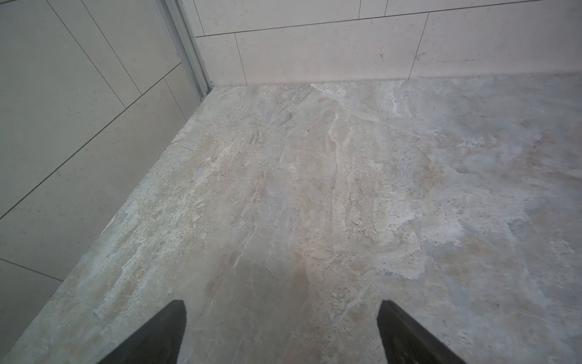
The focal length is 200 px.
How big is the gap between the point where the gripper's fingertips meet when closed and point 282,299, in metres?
0.070

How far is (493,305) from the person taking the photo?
138mm

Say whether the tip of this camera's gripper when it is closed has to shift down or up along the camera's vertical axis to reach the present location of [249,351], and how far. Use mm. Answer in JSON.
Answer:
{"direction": "down", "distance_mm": 52}

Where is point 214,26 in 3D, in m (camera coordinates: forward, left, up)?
(0.370, 0.121, 0.284)

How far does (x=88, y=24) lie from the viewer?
0.820 feet

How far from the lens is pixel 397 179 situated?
0.695 ft

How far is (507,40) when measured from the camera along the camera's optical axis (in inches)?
11.52

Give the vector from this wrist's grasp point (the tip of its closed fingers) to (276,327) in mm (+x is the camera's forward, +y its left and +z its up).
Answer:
(54, 2, -40)

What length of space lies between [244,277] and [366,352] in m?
0.102

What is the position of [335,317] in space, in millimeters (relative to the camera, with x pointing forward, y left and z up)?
(146, -39, -84)

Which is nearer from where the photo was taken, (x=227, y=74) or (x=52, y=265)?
(x=52, y=265)

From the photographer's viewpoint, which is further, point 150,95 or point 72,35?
point 150,95

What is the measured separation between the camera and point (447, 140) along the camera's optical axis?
0.236 meters

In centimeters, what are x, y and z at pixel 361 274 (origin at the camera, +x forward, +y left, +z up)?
(16.1, -6.4, -6.0)

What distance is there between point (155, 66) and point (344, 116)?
315mm

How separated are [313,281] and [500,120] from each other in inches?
11.56

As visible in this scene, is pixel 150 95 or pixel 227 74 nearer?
pixel 150 95

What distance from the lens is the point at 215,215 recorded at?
0.718ft

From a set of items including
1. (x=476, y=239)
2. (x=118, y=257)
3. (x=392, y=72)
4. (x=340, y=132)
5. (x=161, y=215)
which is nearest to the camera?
(x=476, y=239)

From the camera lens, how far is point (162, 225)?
0.728 feet

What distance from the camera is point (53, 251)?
0.697 ft

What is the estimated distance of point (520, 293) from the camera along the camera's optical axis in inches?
5.51

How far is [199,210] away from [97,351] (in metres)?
0.131

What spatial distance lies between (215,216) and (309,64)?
317mm

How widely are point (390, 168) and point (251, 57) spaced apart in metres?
0.329

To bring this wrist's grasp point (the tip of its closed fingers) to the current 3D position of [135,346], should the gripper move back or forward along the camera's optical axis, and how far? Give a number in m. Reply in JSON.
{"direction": "back", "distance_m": 0.032}

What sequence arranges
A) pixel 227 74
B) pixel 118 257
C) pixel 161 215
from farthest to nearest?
pixel 227 74 > pixel 161 215 > pixel 118 257
